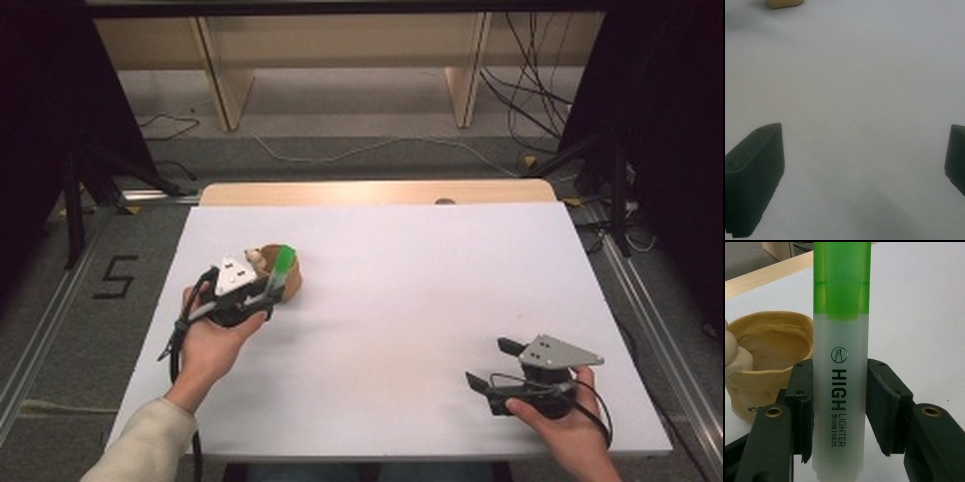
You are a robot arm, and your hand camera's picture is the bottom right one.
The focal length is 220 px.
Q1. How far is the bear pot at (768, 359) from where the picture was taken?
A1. It's about 0.199m away.

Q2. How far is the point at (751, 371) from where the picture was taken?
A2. It's about 0.133m away.

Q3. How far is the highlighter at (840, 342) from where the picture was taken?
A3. It's about 0.083m away.

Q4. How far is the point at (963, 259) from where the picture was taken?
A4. It's about 0.394m away.

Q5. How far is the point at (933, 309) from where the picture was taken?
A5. It's about 0.305m away.

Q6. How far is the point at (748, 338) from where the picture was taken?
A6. It's about 0.180m away.

